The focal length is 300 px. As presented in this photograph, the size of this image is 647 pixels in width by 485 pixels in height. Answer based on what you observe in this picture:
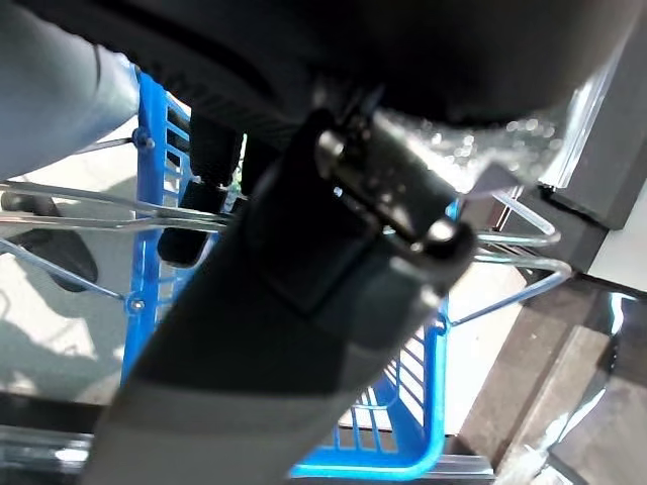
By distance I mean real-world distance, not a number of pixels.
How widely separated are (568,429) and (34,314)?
1341 millimetres

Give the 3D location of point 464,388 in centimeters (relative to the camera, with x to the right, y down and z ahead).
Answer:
(42.6, 39.2, 94.9)

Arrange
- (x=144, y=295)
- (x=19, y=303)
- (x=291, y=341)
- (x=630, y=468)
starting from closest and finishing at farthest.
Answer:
(x=291, y=341)
(x=144, y=295)
(x=19, y=303)
(x=630, y=468)

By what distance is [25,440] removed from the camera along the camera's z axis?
0.48 meters

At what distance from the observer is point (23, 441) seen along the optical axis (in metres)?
0.47

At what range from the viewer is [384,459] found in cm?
27.6

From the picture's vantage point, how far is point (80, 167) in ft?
1.61

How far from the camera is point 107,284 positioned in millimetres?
546

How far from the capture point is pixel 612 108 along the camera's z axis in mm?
600

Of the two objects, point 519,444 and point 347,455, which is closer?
point 347,455

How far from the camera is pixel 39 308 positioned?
1.709ft

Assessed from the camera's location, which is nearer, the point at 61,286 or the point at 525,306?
the point at 61,286

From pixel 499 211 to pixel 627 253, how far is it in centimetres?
34.3

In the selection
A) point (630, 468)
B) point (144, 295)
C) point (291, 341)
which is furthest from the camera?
point (630, 468)

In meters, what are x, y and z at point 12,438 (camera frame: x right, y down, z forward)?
(-0.499, 0.280, 0.472)

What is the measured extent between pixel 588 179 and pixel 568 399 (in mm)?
637

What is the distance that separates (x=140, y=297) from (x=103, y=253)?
1.366 ft

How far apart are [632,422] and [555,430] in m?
0.19

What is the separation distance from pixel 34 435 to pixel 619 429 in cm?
132.4

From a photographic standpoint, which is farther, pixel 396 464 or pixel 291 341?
pixel 396 464

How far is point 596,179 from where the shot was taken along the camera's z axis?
63.1 cm

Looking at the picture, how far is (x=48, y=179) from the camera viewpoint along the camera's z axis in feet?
1.57

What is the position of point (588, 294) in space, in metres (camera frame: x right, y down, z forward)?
(0.681, 0.085, 0.791)
